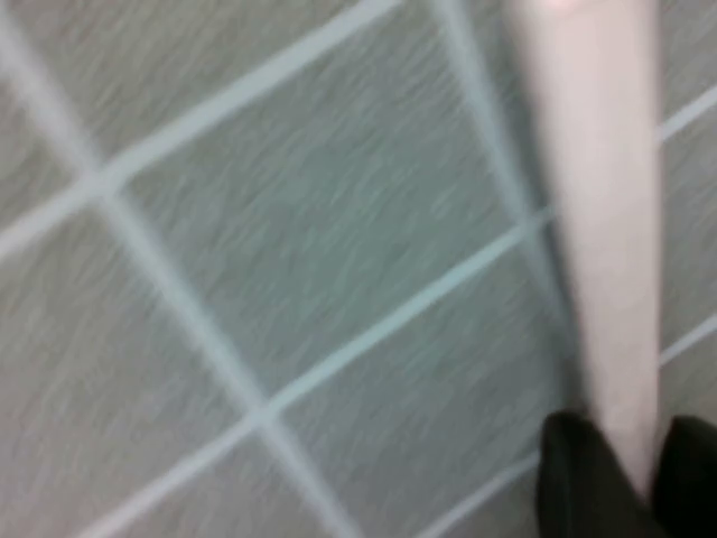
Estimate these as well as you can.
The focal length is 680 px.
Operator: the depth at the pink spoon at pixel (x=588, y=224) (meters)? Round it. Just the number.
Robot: 0.10
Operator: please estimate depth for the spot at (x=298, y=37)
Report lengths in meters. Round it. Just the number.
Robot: 0.09
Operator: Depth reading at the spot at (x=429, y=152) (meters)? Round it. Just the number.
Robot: 0.09
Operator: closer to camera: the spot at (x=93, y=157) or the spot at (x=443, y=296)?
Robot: spot at (x=93, y=157)
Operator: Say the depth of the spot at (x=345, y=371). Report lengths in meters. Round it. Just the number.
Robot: 0.10
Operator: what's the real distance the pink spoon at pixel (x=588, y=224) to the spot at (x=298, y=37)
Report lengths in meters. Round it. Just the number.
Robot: 0.05
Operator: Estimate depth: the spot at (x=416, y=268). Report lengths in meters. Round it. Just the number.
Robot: 0.10
